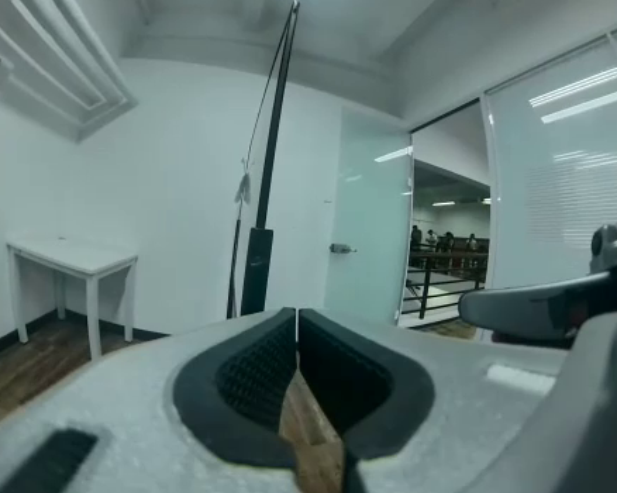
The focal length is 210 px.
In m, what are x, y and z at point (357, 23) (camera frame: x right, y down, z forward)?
(0.607, -2.490, 1.579)

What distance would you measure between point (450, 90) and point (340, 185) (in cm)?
150.4

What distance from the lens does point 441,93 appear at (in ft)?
5.332

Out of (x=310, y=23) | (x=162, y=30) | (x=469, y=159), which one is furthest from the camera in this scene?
(x=469, y=159)

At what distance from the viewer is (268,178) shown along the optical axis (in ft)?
1.119

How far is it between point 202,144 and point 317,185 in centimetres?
106.6

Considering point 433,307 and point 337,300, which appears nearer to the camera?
point 337,300

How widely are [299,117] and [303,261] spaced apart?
51.77 inches

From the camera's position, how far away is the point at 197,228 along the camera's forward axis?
1.586 meters

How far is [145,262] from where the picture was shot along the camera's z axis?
149.0 cm

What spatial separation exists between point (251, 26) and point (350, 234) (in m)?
2.497

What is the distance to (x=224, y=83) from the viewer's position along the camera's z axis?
1.478 m

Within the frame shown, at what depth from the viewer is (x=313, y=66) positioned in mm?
1756

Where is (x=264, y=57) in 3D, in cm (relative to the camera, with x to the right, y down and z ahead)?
(-43.7, -189.3, 158.5)

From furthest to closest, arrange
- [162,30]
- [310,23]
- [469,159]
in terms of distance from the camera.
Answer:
[469,159] → [310,23] → [162,30]

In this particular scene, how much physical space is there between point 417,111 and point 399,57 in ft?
3.317

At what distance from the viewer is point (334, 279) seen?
1.943 metres

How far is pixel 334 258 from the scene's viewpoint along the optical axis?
1.924m

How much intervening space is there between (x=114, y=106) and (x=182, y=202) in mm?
1171

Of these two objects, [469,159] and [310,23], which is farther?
[469,159]

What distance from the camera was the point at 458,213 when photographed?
3.074 m

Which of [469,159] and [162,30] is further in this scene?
[469,159]

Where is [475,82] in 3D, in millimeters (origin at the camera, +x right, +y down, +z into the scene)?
(1539, -1380, 1265)
